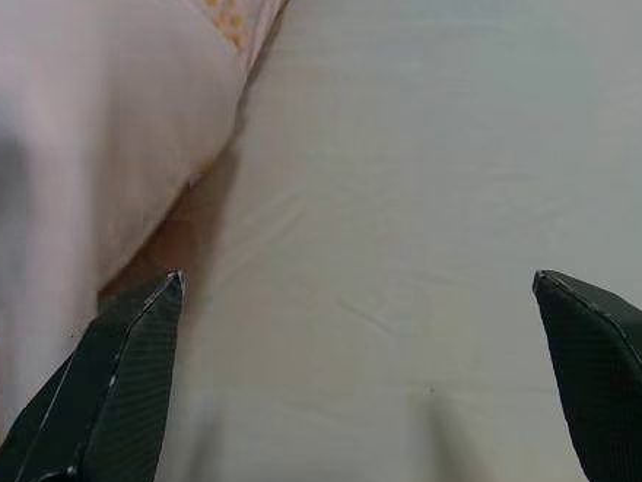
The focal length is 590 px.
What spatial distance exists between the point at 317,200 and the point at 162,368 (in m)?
0.201

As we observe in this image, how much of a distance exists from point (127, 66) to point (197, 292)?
116 mm

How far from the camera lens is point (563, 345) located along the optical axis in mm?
102

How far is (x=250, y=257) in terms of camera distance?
278mm

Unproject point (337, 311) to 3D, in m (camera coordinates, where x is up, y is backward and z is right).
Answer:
(-0.029, -0.243, 0.007)

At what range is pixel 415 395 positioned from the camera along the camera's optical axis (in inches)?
8.29

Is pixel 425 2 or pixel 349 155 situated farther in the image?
pixel 425 2

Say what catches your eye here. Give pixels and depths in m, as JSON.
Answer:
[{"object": "pillow", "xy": [31, 88], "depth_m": 0.149}]

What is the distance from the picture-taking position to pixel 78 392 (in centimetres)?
7.4

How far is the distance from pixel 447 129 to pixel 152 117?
0.527 feet

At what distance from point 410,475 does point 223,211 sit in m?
0.165

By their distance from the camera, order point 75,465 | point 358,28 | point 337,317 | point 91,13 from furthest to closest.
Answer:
point 358,28 > point 337,317 > point 91,13 > point 75,465

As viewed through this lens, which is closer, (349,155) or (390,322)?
(390,322)

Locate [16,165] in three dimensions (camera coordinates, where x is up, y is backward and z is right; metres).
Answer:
(0.019, -0.143, -0.075)

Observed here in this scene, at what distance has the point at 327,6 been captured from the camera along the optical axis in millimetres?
454

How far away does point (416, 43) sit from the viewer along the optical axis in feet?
1.249

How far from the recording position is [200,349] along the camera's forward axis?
0.818 ft

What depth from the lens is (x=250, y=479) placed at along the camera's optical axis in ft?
0.676
